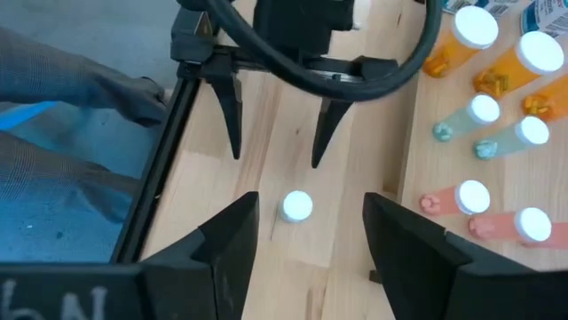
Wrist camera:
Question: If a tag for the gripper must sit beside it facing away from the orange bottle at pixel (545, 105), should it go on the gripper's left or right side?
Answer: left

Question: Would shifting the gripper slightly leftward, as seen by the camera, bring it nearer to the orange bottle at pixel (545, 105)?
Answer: no

